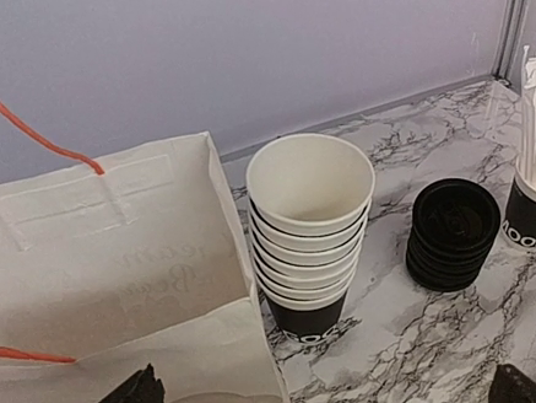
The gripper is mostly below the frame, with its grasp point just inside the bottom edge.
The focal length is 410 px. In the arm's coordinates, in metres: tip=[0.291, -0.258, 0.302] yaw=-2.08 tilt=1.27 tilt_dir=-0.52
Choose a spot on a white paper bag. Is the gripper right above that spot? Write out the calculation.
White paper bag: pixel (115, 269)
Spot straight below the gripper: below the picture
Offset right in the picture ≈ -0.137 m
Offset up in the picture ≈ 0.112 m
Picture right, in the arm's axes = (cos(yaw), sin(yaw)) = (cos(-2.08), sin(-2.08)) = (-0.487, -0.873)
Picture up, in the arm's axes = (-sin(yaw), cos(yaw)) = (0.873, -0.487)
Move = offset right * picture right + offset up * picture up = -0.137 * (-0.487, -0.873) + 0.112 * (0.873, -0.487) = (0.164, 0.065) m
Target = tip + move = (0.291, -0.258) + (0.164, 0.065) = (0.455, -0.193) m
Distance to move = sqrt(0.164^2 + 0.065^2) = 0.176 m
Lined up (within 0.02 m)? 0.176 >= 0.02, so no
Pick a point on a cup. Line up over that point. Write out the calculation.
Cup: pixel (532, 211)
Spot straight below the gripper: below the picture
Offset right in the picture ≈ 0.244 m
Offset up in the picture ≈ 0.266 m
Picture right, in the arm's axes = (cos(yaw), sin(yaw)) = (cos(-2.08), sin(-2.08)) = (-0.487, -0.873)
Picture up, in the arm's axes = (-sin(yaw), cos(yaw)) = (0.873, -0.487)
Move = offset right * picture right + offset up * picture up = 0.244 * (-0.487, -0.873) + 0.266 * (0.873, -0.487) = (0.113, -0.343) m
Target = tip + move = (0.291, -0.258) + (0.113, -0.343) = (0.404, -0.601) m
Distance to move = sqrt(0.113^2 + (-0.343)^2) = 0.361 m
Lined up to begin with (within 0.02 m)? 0.361 >= 0.02, so no
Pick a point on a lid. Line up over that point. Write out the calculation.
Lid: pixel (454, 211)
Spot straight below the gripper: below the picture
Offset right in the picture ≈ 0.137 m
Offset up in the picture ≈ 0.251 m
Picture right, in the arm's axes = (cos(yaw), sin(yaw)) = (cos(-2.08), sin(-2.08)) = (-0.487, -0.873)
Picture up, in the arm's axes = (-sin(yaw), cos(yaw)) = (0.873, -0.487)
Move = offset right * picture right + offset up * picture up = 0.137 * (-0.487, -0.873) + 0.251 * (0.873, -0.487) = (0.152, -0.242) m
Target = tip + move = (0.291, -0.258) + (0.152, -0.242) = (0.443, -0.500) m
Distance to move = sqrt(0.152^2 + (-0.242)^2) = 0.286 m
Lined up to begin with (within 0.02 m)? 0.286 >= 0.02, so no
